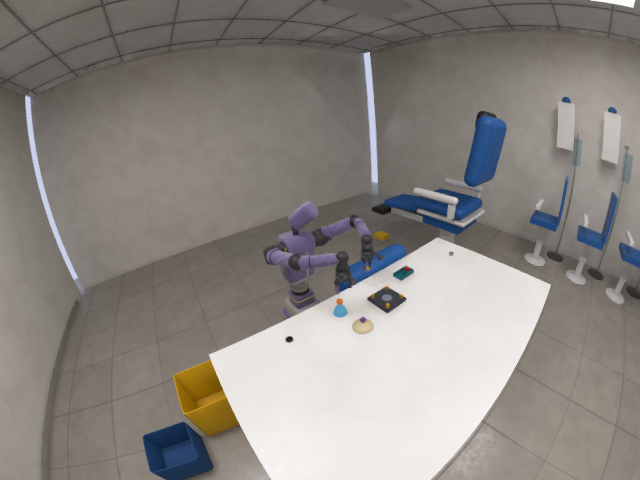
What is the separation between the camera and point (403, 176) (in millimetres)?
5189

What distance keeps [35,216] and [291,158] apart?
14.887ft

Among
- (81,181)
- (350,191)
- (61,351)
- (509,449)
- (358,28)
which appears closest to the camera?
(509,449)

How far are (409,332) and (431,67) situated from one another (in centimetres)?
465.2

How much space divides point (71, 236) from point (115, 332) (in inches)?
79.96

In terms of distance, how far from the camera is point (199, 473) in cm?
100.5

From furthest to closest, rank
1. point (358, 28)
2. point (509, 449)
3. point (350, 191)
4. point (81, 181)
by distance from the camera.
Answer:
1. point (350, 191)
2. point (358, 28)
3. point (81, 181)
4. point (509, 449)

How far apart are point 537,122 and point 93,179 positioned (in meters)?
6.77

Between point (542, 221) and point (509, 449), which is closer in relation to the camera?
point (509, 449)

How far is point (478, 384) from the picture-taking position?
801 millimetres

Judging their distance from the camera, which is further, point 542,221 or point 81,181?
point 81,181

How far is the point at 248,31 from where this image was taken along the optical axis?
2.83 metres

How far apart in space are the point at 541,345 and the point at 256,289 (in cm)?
311.5

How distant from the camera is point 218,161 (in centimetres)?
390.4

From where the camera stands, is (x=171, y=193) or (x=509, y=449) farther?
(x=171, y=193)

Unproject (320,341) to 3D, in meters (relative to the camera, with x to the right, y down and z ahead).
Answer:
(0.002, 0.492, 1.167)

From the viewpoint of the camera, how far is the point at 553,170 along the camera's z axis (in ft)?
8.36

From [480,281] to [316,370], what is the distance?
116.8 centimetres

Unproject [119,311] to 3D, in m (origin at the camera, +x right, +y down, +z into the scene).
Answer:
(-2.664, 0.950, 2.553)

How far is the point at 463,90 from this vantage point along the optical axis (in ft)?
10.90

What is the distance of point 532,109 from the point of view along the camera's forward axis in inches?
97.83

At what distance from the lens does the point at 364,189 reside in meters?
6.00

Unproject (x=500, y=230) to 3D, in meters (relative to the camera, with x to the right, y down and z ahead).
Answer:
(3.132, -0.165, 3.646)
